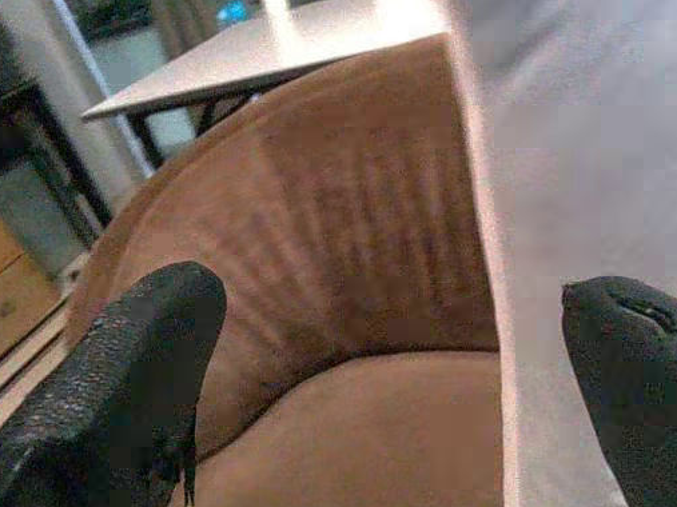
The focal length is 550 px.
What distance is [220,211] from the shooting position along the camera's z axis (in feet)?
2.205

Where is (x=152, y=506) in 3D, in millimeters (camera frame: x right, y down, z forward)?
(-24, 33, 71)

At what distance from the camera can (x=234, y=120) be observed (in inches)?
28.59

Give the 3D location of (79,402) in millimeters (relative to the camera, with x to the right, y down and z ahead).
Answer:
(-30, 17, 63)

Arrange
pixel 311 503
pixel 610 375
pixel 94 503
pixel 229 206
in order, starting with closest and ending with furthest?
pixel 94 503 < pixel 610 375 < pixel 311 503 < pixel 229 206

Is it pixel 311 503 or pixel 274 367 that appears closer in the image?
pixel 311 503

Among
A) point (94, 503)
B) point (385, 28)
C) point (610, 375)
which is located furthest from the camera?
point (385, 28)

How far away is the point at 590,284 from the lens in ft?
0.309

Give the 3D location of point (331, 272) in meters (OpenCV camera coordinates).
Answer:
(-0.008, 0.025, 0.698)

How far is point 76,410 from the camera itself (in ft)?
0.204

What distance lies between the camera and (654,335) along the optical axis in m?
0.075

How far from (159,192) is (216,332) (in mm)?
623

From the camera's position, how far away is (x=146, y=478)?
69 mm

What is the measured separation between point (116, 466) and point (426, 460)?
551 mm

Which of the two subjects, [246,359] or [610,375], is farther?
[246,359]

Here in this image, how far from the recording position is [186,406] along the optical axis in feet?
0.268

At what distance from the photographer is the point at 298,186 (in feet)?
2.238

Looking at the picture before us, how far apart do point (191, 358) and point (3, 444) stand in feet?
0.093

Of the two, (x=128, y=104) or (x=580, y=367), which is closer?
(x=580, y=367)

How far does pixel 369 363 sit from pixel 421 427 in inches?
5.74

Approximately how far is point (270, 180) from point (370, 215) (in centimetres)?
13.3

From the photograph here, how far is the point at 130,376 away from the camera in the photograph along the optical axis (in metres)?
0.066

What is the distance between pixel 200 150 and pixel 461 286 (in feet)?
1.226
